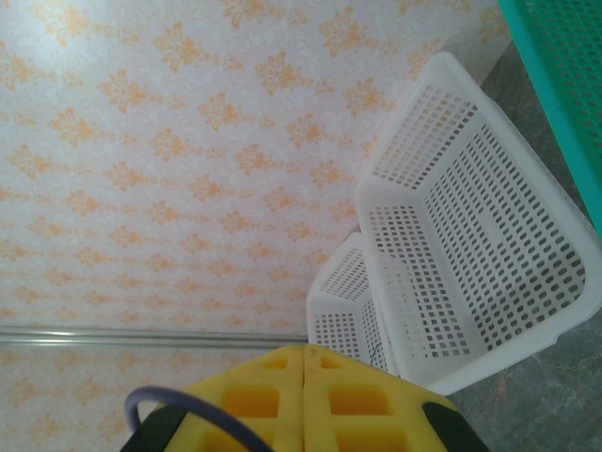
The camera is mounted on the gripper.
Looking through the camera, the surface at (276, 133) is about 53.8 cm away.
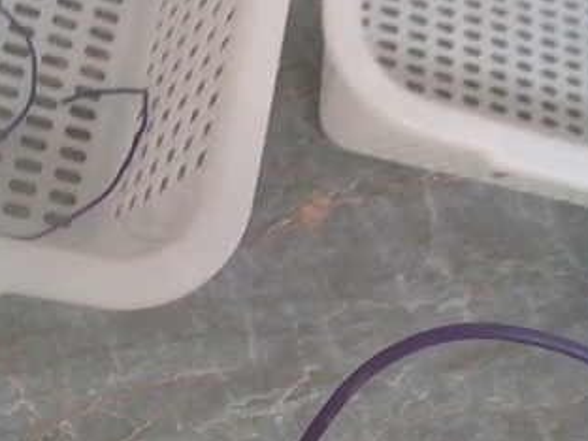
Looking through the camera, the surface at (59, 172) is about 30.2 cm away.
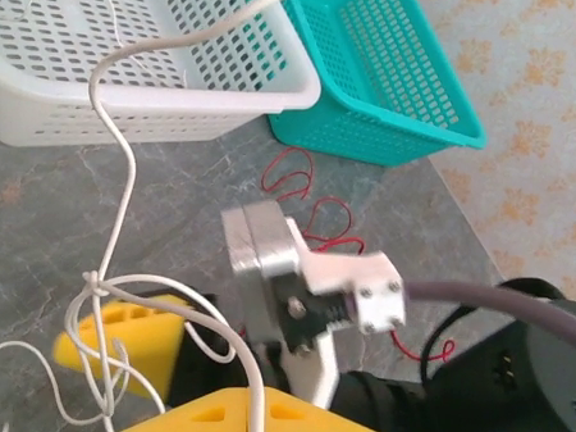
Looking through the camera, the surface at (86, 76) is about 39.0 cm away.
